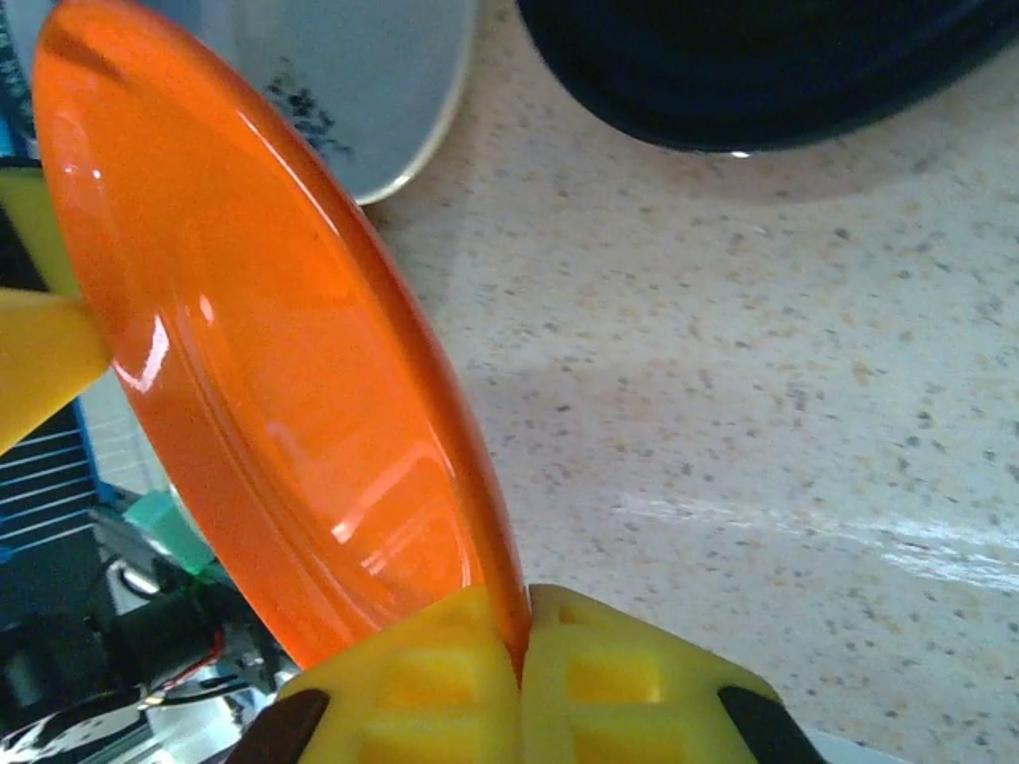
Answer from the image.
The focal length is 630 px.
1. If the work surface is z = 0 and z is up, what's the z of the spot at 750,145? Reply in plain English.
It's 0.7 inches up.
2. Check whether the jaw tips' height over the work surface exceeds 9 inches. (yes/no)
No
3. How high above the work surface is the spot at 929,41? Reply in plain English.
It's 0.6 inches up.
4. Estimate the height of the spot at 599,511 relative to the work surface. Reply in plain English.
It's 0.0 inches up.
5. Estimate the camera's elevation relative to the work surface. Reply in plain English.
It's 6.7 inches up.
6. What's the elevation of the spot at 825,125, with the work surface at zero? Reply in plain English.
It's 0.7 inches up.
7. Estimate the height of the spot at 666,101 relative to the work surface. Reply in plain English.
Its height is 0.6 inches.
